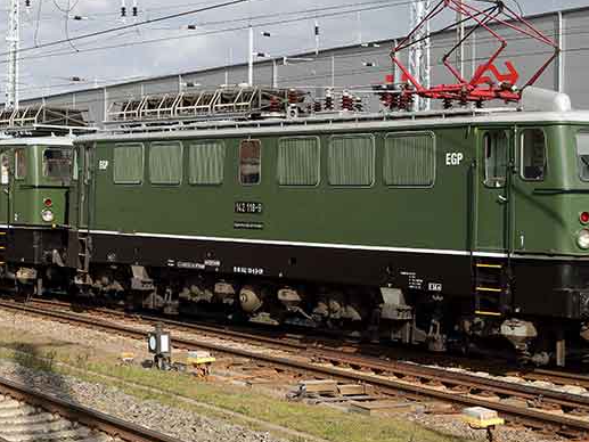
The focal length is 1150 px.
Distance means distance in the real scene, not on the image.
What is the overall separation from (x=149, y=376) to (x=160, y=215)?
6631 millimetres

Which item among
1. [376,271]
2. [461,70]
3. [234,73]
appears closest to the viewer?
[376,271]

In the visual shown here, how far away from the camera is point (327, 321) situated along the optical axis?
1989 centimetres

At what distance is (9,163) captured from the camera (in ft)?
83.4

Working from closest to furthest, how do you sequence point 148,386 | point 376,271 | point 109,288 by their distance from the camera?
point 148,386 → point 376,271 → point 109,288

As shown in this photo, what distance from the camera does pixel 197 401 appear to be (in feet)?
44.9

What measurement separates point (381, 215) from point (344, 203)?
0.78m

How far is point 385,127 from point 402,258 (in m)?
2.01

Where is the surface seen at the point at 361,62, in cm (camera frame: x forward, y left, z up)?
(4973, -290, 688)

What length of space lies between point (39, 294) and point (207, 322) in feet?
19.2

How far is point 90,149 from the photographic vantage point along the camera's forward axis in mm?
23552

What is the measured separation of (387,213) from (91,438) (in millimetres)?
7086

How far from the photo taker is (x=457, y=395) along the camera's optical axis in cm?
1426

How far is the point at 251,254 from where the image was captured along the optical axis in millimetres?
19757

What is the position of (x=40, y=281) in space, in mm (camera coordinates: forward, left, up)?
(26221, 5826, -1400)

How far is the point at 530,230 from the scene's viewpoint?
1562 cm

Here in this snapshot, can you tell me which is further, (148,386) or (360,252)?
(360,252)

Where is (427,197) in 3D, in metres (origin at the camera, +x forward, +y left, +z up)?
(16.84, -1.92, 0.35)

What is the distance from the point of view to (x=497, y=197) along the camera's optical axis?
16.0 m

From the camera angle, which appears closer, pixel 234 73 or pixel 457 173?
pixel 457 173

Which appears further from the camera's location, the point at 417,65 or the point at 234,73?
the point at 234,73

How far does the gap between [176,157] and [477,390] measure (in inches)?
336

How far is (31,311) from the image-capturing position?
76.9ft
